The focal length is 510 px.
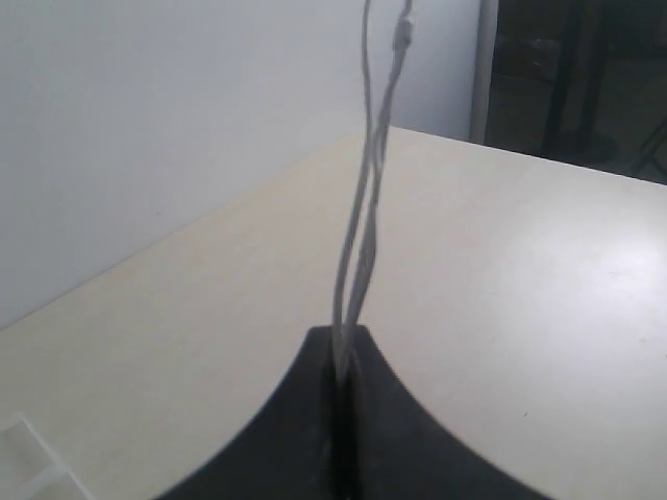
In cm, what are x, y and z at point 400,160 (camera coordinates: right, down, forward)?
(12.6, -12.0, 93.7)

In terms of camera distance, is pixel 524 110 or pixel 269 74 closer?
pixel 269 74

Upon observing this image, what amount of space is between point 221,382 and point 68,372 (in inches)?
7.01

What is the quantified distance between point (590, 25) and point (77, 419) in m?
2.189

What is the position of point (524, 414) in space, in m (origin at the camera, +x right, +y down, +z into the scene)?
(0.180, 0.175, 0.484)

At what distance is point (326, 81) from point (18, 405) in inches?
27.01

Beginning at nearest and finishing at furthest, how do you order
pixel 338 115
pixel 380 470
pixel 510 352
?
pixel 380 470 → pixel 510 352 → pixel 338 115

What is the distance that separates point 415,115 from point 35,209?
0.857m

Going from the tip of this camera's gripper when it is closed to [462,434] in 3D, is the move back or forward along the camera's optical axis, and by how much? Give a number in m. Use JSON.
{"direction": "forward", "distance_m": 0.351}

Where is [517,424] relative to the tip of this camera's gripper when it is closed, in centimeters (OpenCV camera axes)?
(16.9, 15.0, 35.6)

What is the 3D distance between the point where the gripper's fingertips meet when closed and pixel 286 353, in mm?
465

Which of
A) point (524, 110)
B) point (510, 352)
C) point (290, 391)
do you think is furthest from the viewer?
point (524, 110)

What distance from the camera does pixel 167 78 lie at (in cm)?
69.6

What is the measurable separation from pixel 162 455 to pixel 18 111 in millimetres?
399

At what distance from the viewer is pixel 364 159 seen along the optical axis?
35.96 inches

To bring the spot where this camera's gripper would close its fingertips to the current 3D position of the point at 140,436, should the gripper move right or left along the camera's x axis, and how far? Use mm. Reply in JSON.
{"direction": "left", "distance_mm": 185}

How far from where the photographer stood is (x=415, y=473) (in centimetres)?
6.3

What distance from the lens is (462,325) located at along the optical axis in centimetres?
58.3

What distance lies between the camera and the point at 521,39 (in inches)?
110.57

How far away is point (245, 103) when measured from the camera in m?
0.816

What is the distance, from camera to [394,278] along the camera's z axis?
0.660 m

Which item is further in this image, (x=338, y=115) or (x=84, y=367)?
(x=338, y=115)

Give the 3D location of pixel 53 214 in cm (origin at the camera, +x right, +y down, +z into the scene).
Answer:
(-34.4, -1.6, 64.1)

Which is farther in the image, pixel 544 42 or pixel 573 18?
pixel 544 42

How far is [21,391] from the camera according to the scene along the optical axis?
1.823ft

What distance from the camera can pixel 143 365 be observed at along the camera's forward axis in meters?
0.572
